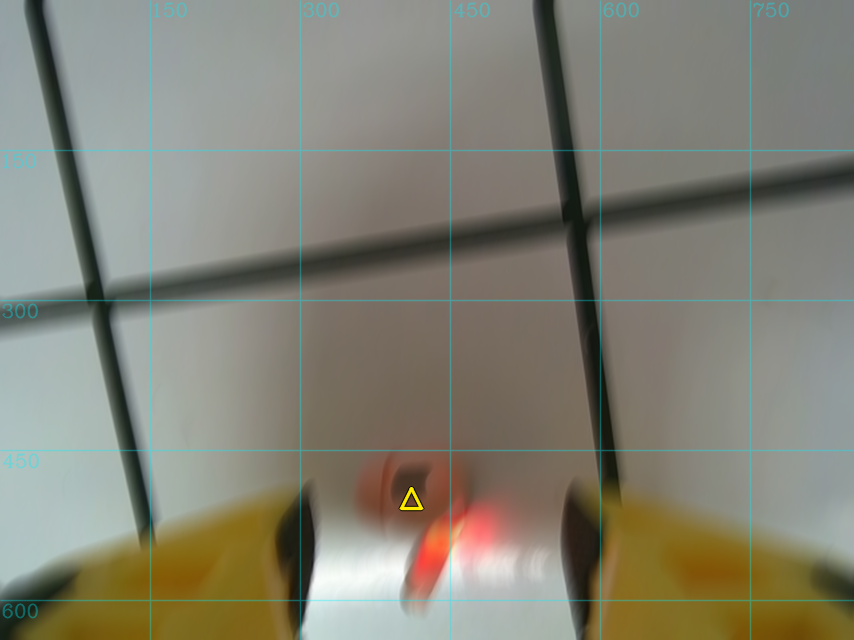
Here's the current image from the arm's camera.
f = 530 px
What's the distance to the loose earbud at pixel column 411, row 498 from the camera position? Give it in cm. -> 10 centimeters
